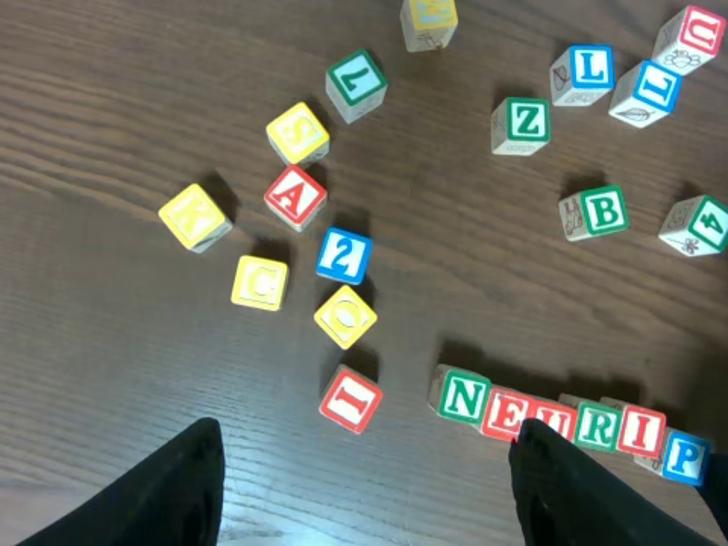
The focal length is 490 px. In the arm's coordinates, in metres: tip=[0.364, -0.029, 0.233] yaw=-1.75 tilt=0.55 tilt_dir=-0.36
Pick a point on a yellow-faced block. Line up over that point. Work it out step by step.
Yellow-faced block: at (346, 317)
Spot straight below the gripper: (322, 354)
Offset right in the picture ≈ 0.014 m
Offset up in the picture ≈ 0.025 m
Picture right, in the arm's axes = (cos(yaw), sin(yaw)) = (cos(-1.75), sin(-1.75)) = (-0.178, -0.984)
Picture up, in the arm's axes = (-sin(yaw), cos(yaw)) = (0.984, -0.178)
Move = offset right × picture right + offset up × picture up = 0.014 × (-0.178, -0.984) + 0.025 × (0.984, -0.178) = (0.022, -0.018) m
Goal = tip + move = (0.364, -0.029) + (0.022, -0.018) = (0.386, -0.047) m
Length of the move = √(0.022² + (-0.018)²) = 0.028 m
Already lined up (within 0.02 m)? 0.028 ≥ 0.02, so no
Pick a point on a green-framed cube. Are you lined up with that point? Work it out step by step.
Green-framed cube: at (355, 85)
Spot straight below the gripper: (322, 354)
Offset right in the picture ≈ 0.016 m
Offset up in the picture ≈ 0.174 m
Picture right, in the arm's axes = (cos(yaw), sin(yaw)) = (cos(-1.75), sin(-1.75)) = (-0.178, -0.984)
Picture up, in the arm's axes = (-sin(yaw), cos(yaw)) = (0.984, -0.178)
Move = offset right × picture right + offset up × picture up = 0.016 × (-0.178, -0.984) + 0.174 × (0.984, -0.178) = (0.168, -0.047) m
Goal = tip + move = (0.364, -0.029) + (0.168, -0.047) = (0.532, -0.076) m
Length of the move = √(0.168² + (-0.047)²) = 0.174 m
Lined up (within 0.02 m)? 0.174 ≥ 0.02, so no
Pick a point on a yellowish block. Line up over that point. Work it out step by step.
Yellowish block: at (298, 135)
Spot straight below the gripper: (322, 354)
Offset right in the picture ≈ -0.019 m
Offset up in the picture ≈ 0.139 m
Picture right, in the arm's axes = (cos(yaw), sin(yaw)) = (cos(-1.75), sin(-1.75)) = (-0.178, -0.984)
Picture up, in the arm's axes = (-sin(yaw), cos(yaw)) = (0.984, -0.178)
Move = offset right × picture right + offset up × picture up = -0.019 × (-0.178, -0.984) + 0.139 × (0.984, -0.178) = (0.140, -0.006) m
Goal = tip + move = (0.364, -0.029) + (0.140, -0.006) = (0.504, -0.035) m
Length of the move = √(0.140² + (-0.006)²) = 0.140 m
Already lined up (within 0.02 m)? 0.140 ≥ 0.02, so no
